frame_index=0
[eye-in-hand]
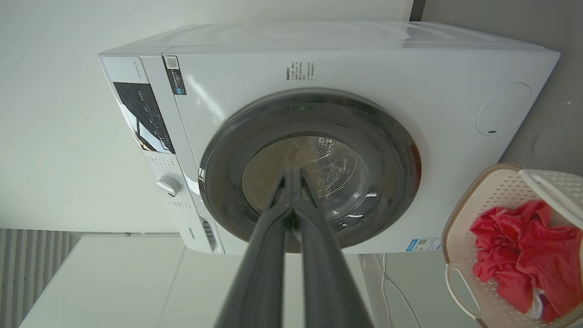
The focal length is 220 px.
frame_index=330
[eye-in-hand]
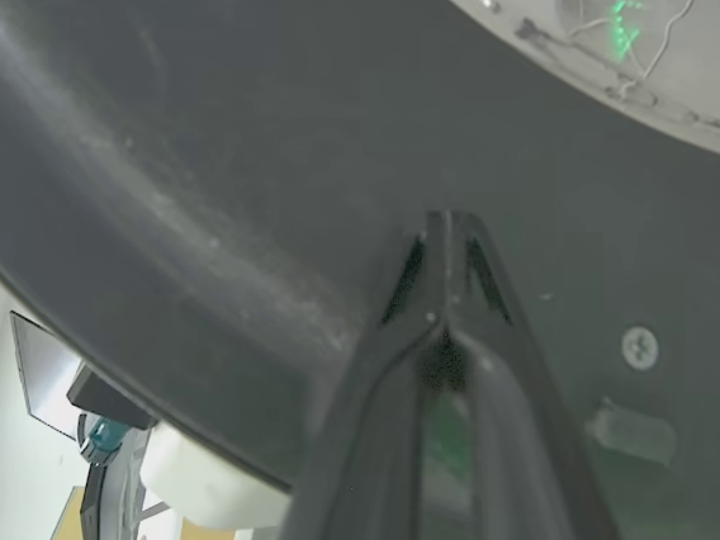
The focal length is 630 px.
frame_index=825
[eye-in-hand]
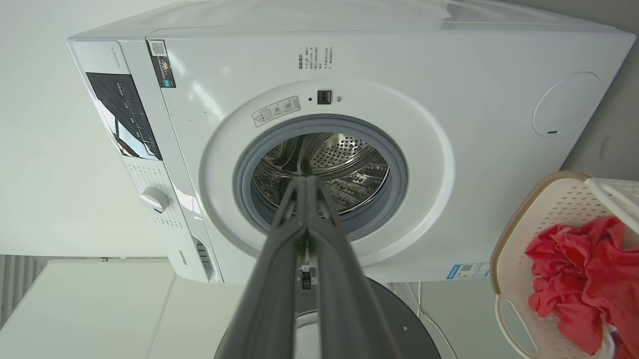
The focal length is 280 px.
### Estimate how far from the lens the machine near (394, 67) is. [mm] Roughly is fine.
About 391 millimetres

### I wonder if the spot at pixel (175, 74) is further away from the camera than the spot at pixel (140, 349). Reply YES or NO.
NO

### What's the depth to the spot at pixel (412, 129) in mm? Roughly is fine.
About 475 millimetres

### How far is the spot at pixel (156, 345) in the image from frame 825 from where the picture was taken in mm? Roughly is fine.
About 1167 millimetres

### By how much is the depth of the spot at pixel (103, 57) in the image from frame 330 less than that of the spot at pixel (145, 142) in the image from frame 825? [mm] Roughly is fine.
332 millimetres

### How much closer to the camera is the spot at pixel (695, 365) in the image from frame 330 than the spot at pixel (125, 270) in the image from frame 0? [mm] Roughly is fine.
1189 millimetres

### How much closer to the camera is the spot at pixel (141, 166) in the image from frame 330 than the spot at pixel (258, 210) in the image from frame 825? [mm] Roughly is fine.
472 millimetres

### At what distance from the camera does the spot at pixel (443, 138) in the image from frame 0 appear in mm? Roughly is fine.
About 465 millimetres

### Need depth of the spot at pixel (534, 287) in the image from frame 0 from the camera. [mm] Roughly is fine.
About 375 millimetres

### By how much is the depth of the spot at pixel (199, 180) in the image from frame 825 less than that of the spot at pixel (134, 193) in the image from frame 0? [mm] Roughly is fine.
777 millimetres

